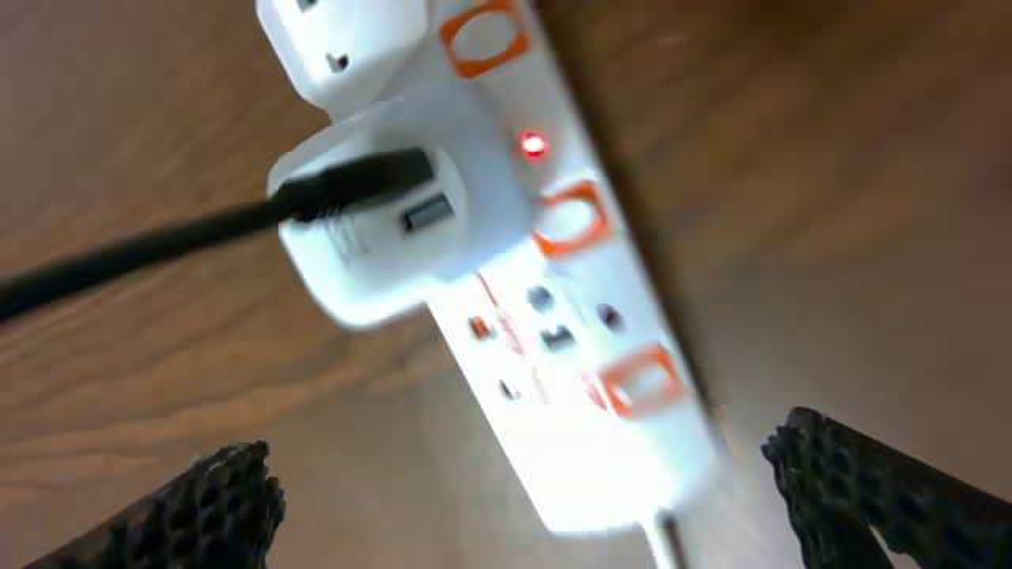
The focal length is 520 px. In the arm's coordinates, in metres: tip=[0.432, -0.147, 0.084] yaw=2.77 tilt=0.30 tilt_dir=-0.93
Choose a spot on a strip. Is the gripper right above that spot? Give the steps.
Strip: at (538, 271)
Going straight down, the gripper lands at: (555, 343)
Error right in the image ≈ -0.006 m
Error up in the image ≈ 0.023 m
Image right, in the arm's axes = (cos(yaw), sin(yaw)) = (cos(2.77), sin(2.77)) = (-0.932, 0.363)
Image up, in the arm's axes = (-sin(yaw), cos(yaw)) = (-0.363, -0.932)
Move = error right · image right + error up · image up = -0.006 · (-0.932, 0.363) + 0.023 · (-0.363, -0.932) = (-0.003, -0.024) m
Target = tip + move = (0.432, -0.147) + (-0.003, -0.024) = (0.429, -0.171) m
Distance to move = √((-0.003)² + (-0.024)²) = 0.024 m
Lined up (within 0.02 m)? 0.024 ≥ 0.02, so no
